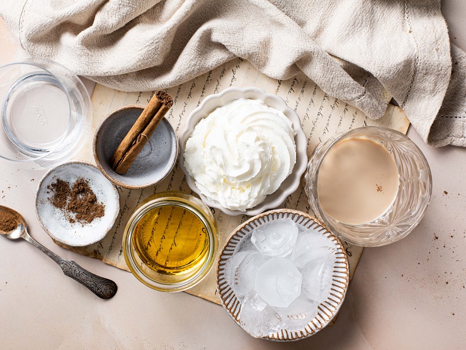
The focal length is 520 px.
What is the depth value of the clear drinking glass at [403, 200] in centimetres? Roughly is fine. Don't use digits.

thirty-nine centimetres

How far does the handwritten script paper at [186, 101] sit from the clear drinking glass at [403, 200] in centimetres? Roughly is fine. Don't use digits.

nineteen centimetres

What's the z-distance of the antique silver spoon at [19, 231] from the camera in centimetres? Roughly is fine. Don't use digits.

forty-three centimetres

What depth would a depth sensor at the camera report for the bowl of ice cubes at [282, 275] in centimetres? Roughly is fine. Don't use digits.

thirty-nine centimetres

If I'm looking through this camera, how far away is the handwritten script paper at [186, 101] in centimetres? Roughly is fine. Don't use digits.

forty-three centimetres

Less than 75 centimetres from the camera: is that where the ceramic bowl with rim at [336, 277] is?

yes

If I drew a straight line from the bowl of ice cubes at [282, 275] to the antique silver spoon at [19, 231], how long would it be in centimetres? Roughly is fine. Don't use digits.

twenty-two centimetres

